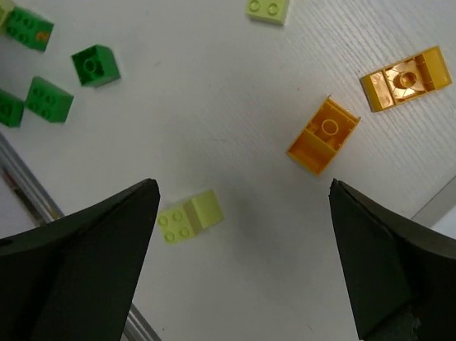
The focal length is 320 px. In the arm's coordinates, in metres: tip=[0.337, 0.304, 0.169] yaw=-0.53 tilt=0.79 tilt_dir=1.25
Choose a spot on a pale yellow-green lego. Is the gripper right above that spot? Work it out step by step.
Pale yellow-green lego: pixel (7, 2)
Spot straight below the gripper: (285, 150)
Gap right in the image ≈ -0.281 m
Gap up in the image ≈ 0.144 m
Image right, in the arm's axes = (cos(yaw), sin(yaw)) = (cos(-0.53), sin(-0.53)) = (0.863, -0.506)
Image up, in the arm's axes = (-sin(yaw), cos(yaw)) = (0.506, 0.863)
Move = gap right × image right + gap up × image up = -0.281 × (0.863, -0.506) + 0.144 × (0.506, 0.863) = (-0.170, 0.266) m
Goal = tip + move = (0.337, 0.304) + (-0.170, 0.266) = (0.167, 0.570) m
Length of the move = √((-0.170)² + 0.266²) = 0.316 m
Lined up (within 0.02 m)? 0.316 ≥ 0.02, so no
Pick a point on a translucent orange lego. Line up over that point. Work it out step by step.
Translucent orange lego: pixel (420, 74)
Spot straight below the gripper: (285, 150)
Gap right in the image ≈ 0.106 m
Gap up in the image ≈ 0.064 m
Image right, in the arm's axes = (cos(yaw), sin(yaw)) = (cos(-0.53), sin(-0.53)) = (0.863, -0.506)
Image up, in the arm's axes = (-sin(yaw), cos(yaw)) = (0.506, 0.863)
Move = gap right × image right + gap up × image up = 0.106 × (0.863, -0.506) + 0.064 × (0.506, 0.863) = (0.124, 0.002) m
Goal = tip + move = (0.337, 0.304) + (0.124, 0.002) = (0.461, 0.306) m
Length of the move = √(0.124² + 0.002²) = 0.124 m
Lined up to begin with (within 0.02 m)? 0.124 ≥ 0.02, so no
